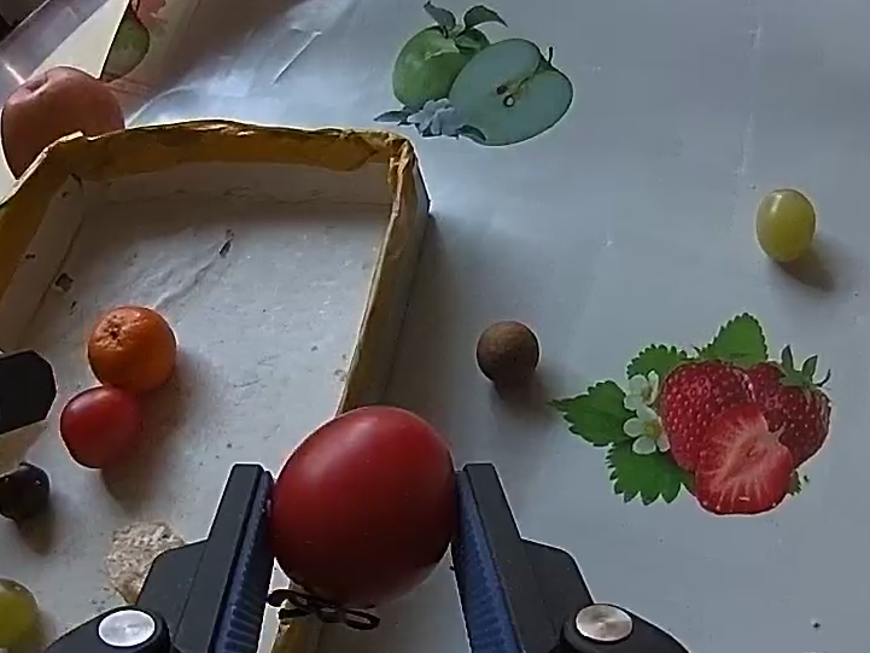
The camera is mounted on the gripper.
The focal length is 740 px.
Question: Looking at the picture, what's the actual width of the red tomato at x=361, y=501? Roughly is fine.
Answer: roughly 0.03 metres

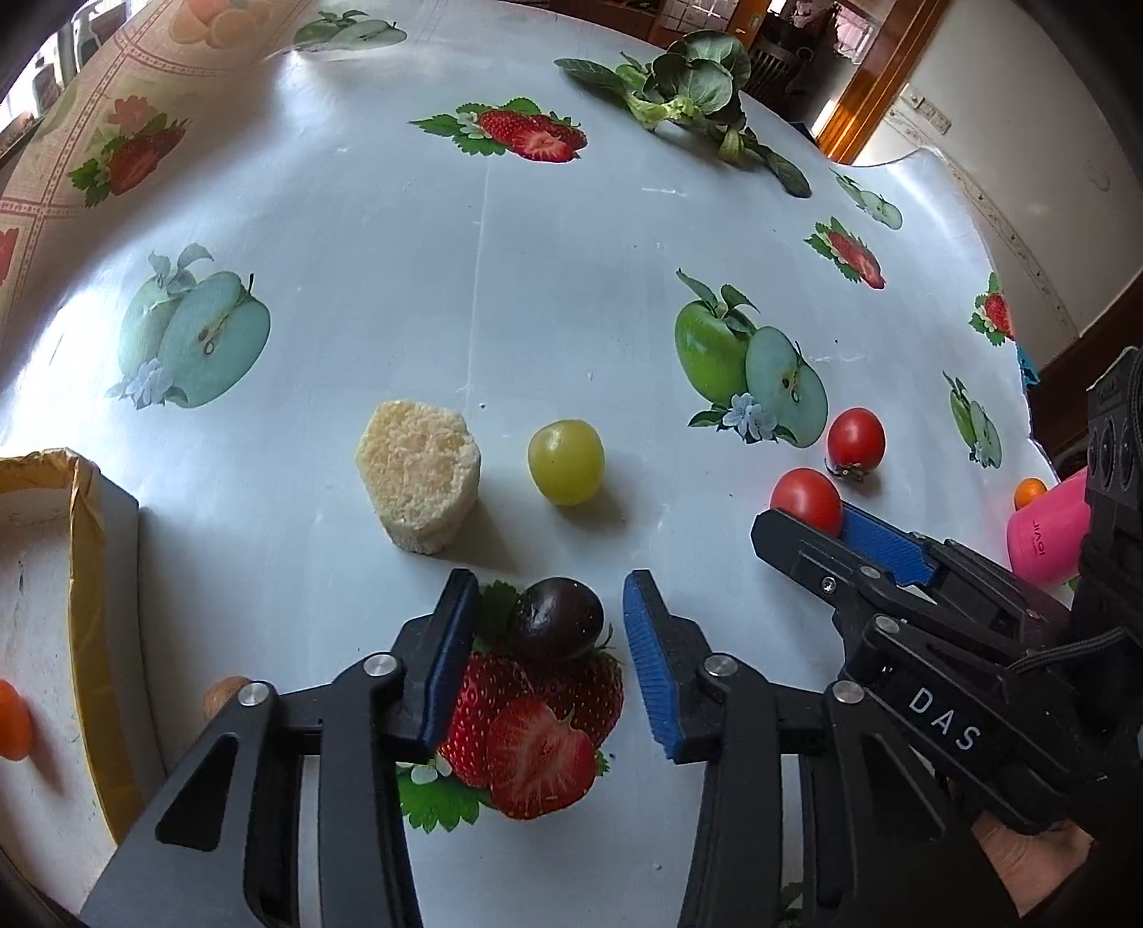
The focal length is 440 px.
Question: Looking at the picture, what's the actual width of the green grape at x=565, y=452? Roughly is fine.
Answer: roughly 0.02 metres

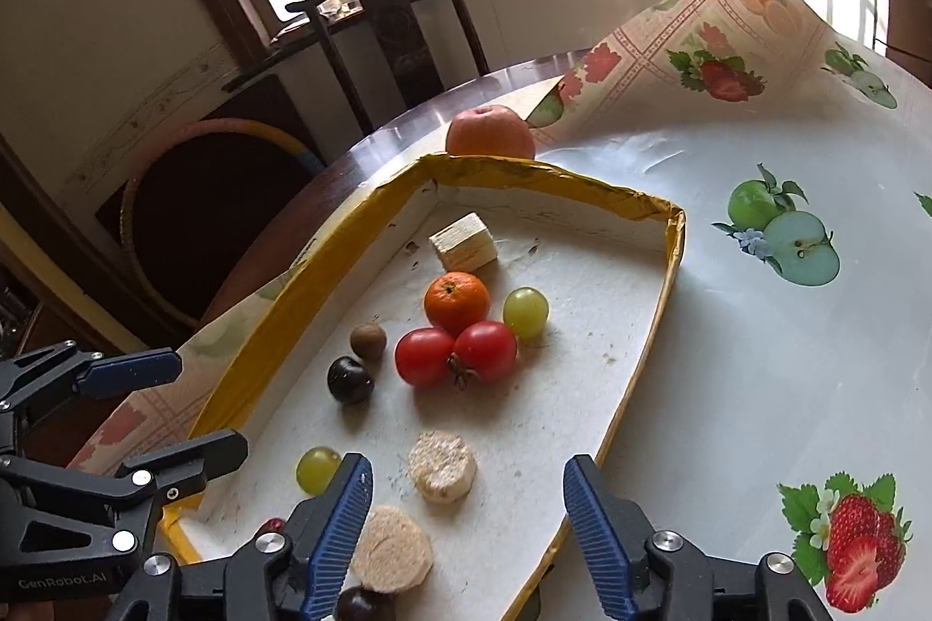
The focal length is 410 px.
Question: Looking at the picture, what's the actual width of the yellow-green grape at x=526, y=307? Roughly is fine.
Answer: roughly 0.02 metres

